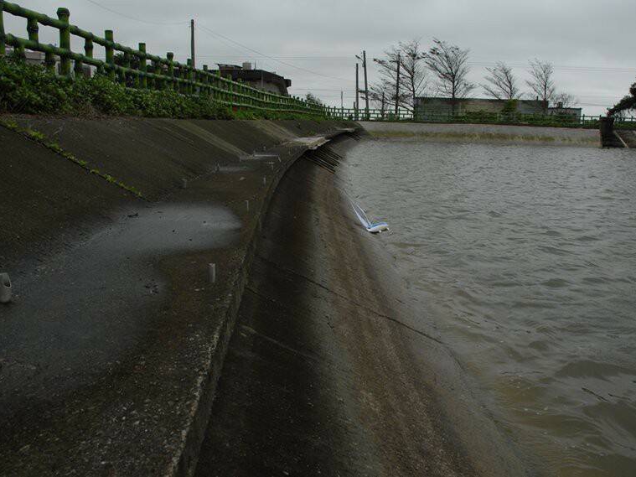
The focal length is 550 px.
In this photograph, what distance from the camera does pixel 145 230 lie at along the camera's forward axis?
17.2 ft

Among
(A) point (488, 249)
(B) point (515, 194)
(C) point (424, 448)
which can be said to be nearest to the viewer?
(C) point (424, 448)

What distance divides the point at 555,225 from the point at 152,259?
1050 centimetres

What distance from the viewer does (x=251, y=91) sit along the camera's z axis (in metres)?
28.2

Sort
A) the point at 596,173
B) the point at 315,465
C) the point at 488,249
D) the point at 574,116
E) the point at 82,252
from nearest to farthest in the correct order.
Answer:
the point at 315,465, the point at 82,252, the point at 488,249, the point at 596,173, the point at 574,116

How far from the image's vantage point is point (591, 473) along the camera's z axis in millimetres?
3698

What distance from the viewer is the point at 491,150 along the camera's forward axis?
40374mm

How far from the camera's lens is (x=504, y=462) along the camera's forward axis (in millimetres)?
3617

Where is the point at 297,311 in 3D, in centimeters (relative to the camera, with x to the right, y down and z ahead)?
(-16, 59, 442)

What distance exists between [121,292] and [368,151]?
3261cm

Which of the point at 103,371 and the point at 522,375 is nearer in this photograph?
the point at 103,371

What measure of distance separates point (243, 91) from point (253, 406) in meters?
24.6

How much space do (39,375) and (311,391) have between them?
145cm

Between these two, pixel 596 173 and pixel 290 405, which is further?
pixel 596 173

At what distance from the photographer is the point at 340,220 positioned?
410 inches

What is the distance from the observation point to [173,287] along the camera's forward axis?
12.0 feet

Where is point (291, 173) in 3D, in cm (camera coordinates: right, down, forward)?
(-61, -150, 1265)

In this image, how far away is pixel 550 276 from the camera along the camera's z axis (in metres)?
8.26

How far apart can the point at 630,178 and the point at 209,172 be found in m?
20.2

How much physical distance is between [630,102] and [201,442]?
243 feet

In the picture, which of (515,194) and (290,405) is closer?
(290,405)

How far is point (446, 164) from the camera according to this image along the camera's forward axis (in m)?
27.4

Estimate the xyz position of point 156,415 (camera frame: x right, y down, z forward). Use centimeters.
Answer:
(-65, 71, 221)
